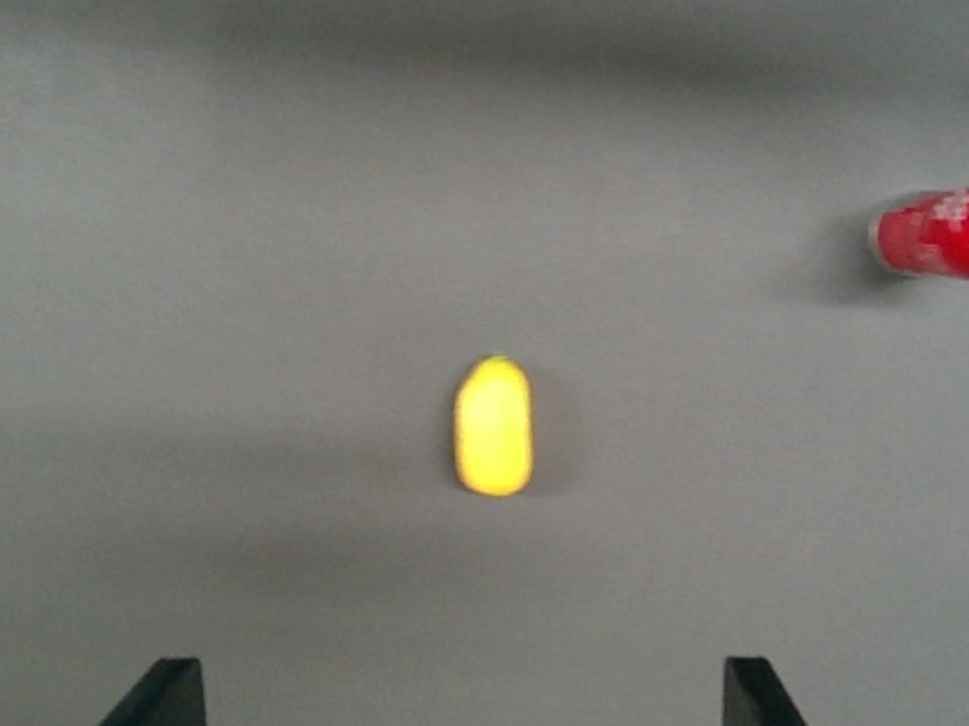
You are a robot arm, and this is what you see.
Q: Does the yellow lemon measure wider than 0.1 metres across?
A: No.
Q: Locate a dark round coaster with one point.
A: Not in view.
